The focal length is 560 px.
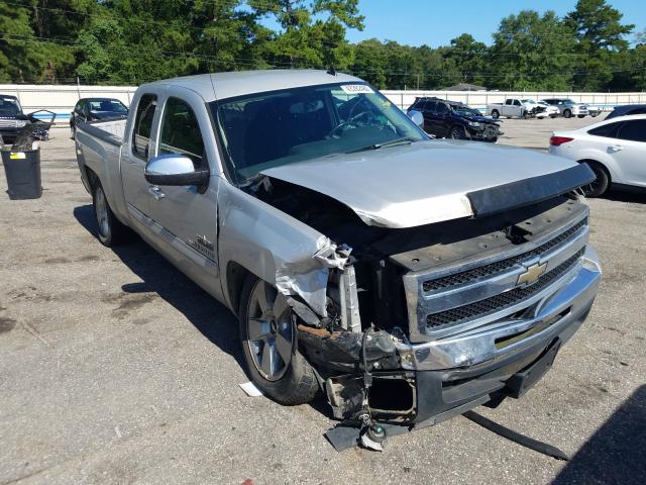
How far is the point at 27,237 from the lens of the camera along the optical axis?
7441mm

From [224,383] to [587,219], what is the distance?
2650mm

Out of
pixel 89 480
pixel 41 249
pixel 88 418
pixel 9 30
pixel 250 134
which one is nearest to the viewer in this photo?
pixel 89 480

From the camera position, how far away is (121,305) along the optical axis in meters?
5.14

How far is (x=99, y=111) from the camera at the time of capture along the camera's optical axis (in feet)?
69.7

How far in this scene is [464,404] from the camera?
2812 mm

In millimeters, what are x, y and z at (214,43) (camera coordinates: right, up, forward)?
(-9901, 18097, 51250)

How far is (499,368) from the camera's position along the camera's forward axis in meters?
2.83

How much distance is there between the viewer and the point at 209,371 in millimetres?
3883

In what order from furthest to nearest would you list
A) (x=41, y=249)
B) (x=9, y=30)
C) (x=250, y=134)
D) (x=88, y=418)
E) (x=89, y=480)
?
(x=9, y=30) > (x=41, y=249) > (x=250, y=134) > (x=88, y=418) > (x=89, y=480)

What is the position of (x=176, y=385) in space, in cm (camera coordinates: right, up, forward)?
(-97, -94, 371)

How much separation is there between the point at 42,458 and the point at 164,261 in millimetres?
3532

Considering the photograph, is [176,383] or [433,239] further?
[176,383]

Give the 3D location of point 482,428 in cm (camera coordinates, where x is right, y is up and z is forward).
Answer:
(91, -106, 318)

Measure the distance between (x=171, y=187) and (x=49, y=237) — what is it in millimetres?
4079

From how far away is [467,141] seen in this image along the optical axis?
4.29 metres

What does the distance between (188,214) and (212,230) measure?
0.43 meters

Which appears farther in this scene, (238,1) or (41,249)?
(238,1)

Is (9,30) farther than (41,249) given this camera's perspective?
Yes

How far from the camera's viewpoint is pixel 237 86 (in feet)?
13.9

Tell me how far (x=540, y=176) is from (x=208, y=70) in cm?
5361

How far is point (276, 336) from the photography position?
3.36 metres

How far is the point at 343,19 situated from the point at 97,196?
55138 millimetres
